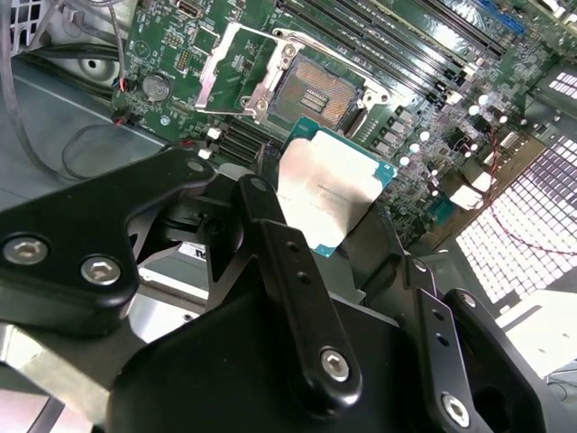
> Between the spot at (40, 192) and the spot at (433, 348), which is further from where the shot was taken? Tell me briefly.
That would be the spot at (40, 192).
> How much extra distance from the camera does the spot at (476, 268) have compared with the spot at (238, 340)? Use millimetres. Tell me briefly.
Around 212 millimetres, I think.
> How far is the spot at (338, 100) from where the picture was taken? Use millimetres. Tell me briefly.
280 millimetres.
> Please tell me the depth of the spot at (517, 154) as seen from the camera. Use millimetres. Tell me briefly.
It's about 284 millimetres away.
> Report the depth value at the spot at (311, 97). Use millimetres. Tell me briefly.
The spot at (311, 97) sits about 280 millimetres away.
